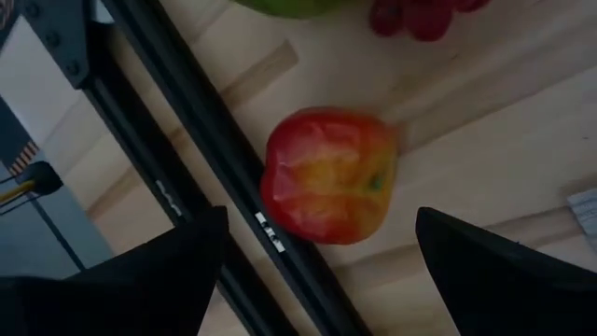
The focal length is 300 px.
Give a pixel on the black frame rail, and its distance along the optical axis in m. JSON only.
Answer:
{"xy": [207, 135], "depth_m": 0.180}

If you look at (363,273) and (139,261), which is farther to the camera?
(363,273)

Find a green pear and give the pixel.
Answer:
(289, 6)

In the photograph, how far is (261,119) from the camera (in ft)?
0.592

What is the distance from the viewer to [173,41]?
0.579ft

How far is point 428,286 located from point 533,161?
3.41 inches

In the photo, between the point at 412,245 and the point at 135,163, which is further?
the point at 135,163

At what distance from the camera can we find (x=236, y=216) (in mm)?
208

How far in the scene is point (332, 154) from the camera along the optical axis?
123 millimetres

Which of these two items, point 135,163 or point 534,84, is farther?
point 135,163

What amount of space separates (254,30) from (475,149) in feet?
0.429

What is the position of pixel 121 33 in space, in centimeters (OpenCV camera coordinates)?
(-11.2, -8.7, 18.8)

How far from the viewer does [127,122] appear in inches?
7.76

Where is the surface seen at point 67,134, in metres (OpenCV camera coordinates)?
(-0.188, -0.029, 0.240)

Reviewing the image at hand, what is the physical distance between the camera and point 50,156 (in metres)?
0.259

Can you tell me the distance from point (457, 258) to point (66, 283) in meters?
0.089

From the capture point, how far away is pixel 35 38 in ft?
0.715

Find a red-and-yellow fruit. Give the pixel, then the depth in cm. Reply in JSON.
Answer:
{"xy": [328, 175], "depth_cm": 12.5}

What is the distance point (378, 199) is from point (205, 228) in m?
0.077

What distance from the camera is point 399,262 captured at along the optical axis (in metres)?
0.177
